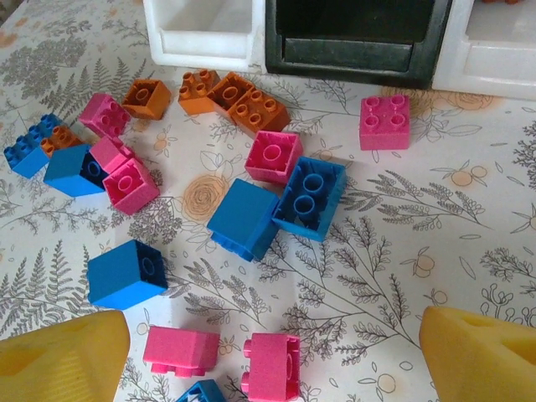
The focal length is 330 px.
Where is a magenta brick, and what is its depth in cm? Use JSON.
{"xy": [185, 352], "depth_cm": 17.8}
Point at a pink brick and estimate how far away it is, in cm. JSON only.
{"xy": [383, 125], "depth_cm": 21.5}
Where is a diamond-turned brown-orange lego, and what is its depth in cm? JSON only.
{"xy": [147, 98], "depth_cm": 29.7}
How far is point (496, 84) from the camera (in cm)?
19.0
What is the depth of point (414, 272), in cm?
19.0
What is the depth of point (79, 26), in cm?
43.8
